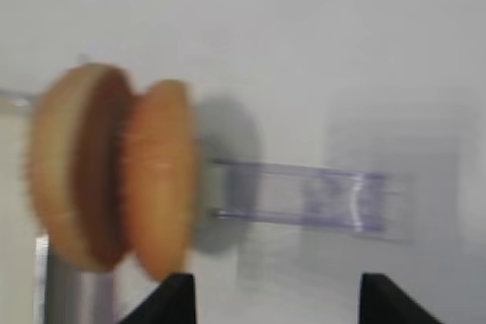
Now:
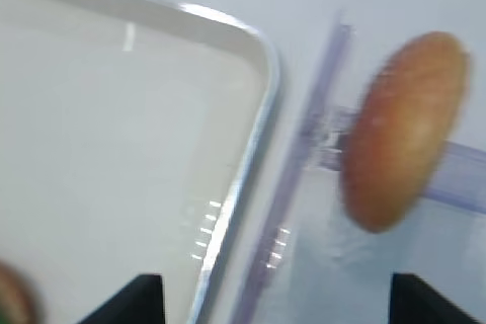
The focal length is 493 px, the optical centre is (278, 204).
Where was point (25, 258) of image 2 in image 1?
out of view
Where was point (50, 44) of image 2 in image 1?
out of view
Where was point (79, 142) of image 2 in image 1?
out of view
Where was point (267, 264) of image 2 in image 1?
hidden
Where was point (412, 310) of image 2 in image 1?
on the gripper
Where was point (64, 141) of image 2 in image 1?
out of view
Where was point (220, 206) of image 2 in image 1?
hidden
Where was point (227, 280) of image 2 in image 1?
out of view
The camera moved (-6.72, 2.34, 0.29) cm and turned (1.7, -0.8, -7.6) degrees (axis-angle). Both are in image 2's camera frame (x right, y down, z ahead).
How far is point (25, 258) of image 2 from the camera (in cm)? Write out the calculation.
In image 1: out of view, so can't triangulate
Depth by eye ≈ 26.9 cm
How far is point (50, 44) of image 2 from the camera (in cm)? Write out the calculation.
In image 1: out of view, so can't triangulate
Depth by eye ≈ 26.6 cm
